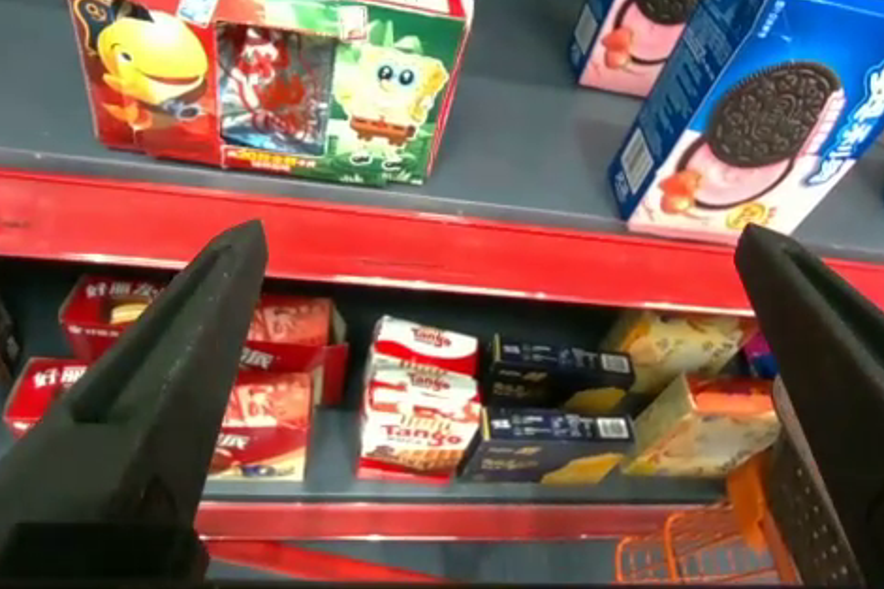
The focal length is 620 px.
width (the red-and-white box @ (x=420, y=414)) (cm) ... 10
true distance the red box @ (x=296, y=343) to the red-and-white box @ (x=420, y=414) (cm) ... 14
